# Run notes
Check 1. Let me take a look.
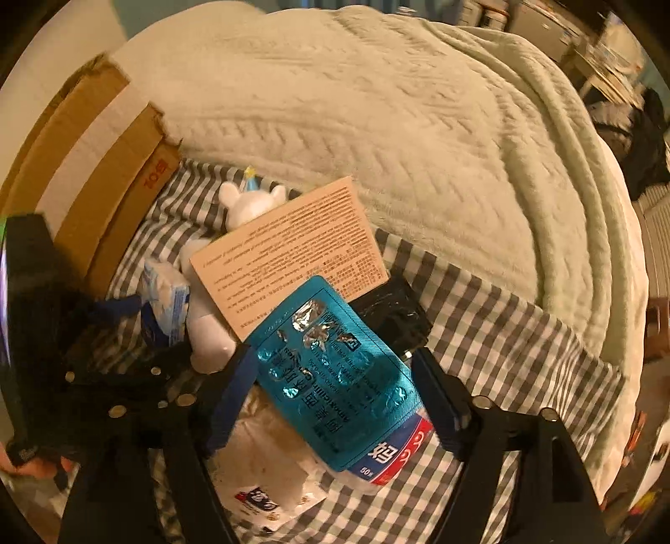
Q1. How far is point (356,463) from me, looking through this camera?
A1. approx. 4.5 inches

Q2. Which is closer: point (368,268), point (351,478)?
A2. point (351,478)

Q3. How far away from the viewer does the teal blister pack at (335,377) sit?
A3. approx. 5.1 inches

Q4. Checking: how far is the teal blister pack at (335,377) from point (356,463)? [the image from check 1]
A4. approx. 2.0 inches

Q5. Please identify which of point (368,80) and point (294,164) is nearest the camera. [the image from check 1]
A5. point (294,164)

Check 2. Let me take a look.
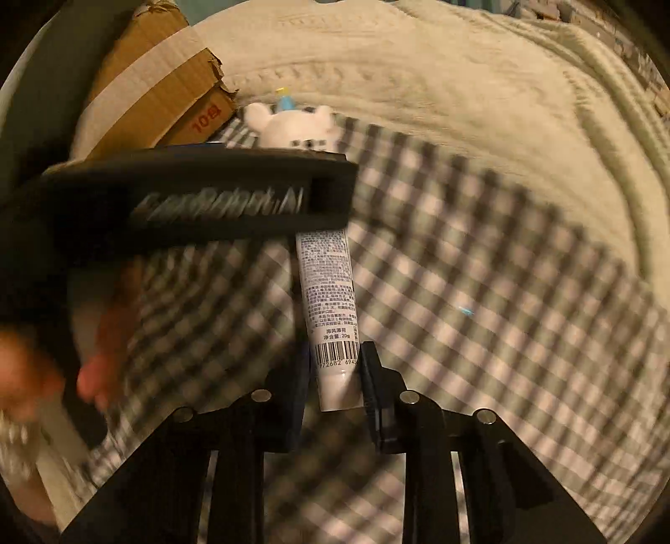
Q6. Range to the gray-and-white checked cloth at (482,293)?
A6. approx. 5.1 inches

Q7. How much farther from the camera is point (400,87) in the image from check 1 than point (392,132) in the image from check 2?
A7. 3.9 inches

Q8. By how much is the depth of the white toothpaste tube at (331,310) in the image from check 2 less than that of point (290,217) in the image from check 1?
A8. 0.9 inches

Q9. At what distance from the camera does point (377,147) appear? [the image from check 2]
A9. approx. 5.7 inches

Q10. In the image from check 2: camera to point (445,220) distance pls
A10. approx. 5.3 inches

